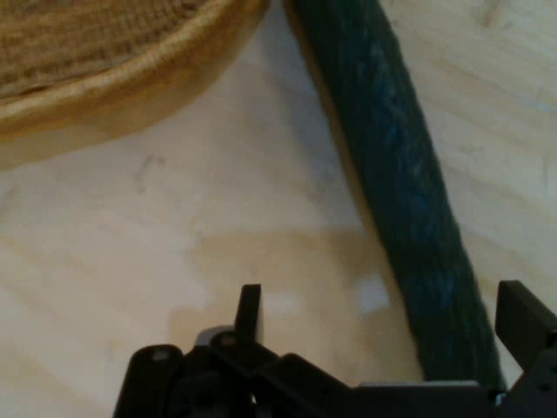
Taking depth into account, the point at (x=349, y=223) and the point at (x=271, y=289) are 5.5 cm apart.
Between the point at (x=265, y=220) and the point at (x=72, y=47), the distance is 14.7 cm.
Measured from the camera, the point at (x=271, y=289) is 28.2 cm away.
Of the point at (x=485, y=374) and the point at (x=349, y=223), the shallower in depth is the point at (x=485, y=374).
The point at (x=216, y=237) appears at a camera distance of 28.9 cm.
